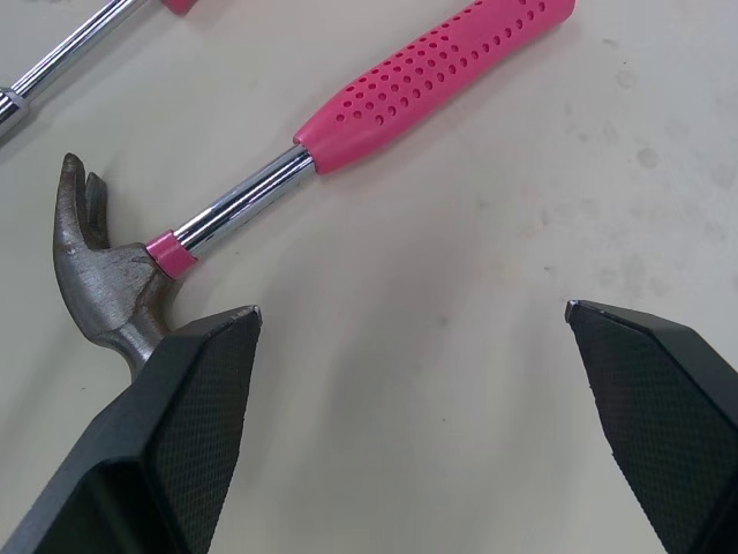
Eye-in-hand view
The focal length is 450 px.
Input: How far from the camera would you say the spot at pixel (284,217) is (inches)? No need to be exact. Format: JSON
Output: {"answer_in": 5}
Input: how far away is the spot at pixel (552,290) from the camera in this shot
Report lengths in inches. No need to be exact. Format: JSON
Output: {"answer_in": 5}
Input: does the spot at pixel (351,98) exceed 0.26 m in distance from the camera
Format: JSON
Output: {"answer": false}
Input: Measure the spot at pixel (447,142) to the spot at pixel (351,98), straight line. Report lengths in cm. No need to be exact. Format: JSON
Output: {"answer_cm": 3}
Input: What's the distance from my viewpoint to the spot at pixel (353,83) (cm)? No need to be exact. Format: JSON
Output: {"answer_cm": 14}
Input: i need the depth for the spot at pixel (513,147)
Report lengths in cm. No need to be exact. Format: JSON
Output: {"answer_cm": 14}
